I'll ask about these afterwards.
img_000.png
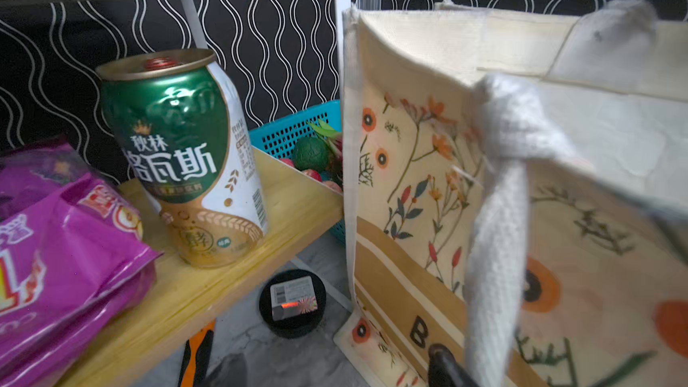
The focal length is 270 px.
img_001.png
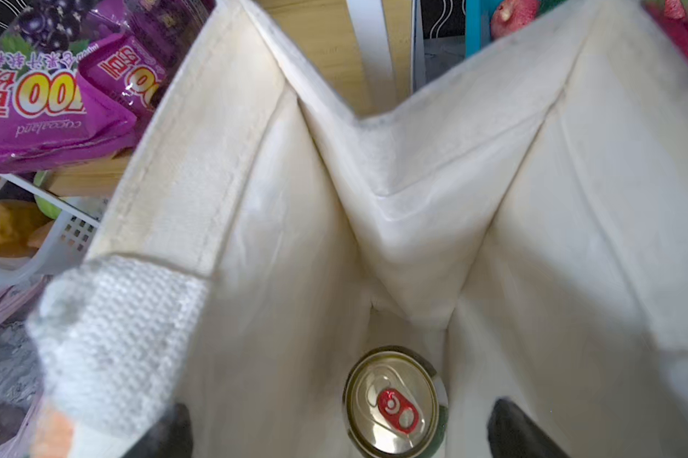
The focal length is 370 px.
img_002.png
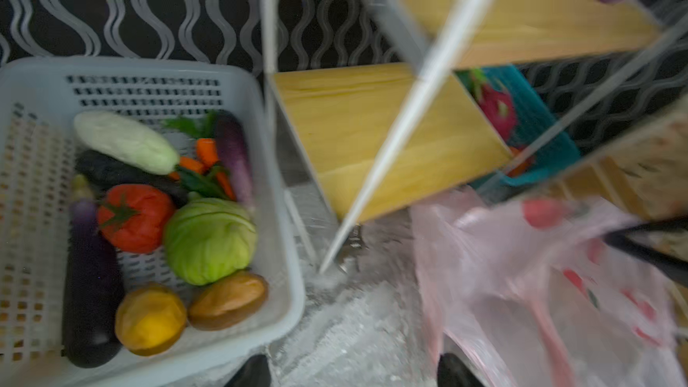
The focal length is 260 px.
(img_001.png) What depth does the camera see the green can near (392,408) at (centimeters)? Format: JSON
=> {"estimate_cm": 21.4}
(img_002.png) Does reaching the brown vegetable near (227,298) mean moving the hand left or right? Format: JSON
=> {"estimate": "left"}
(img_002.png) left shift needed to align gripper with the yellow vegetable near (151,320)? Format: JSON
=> {"estimate": true}
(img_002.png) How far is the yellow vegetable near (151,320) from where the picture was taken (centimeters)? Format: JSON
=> {"estimate_cm": 24.2}
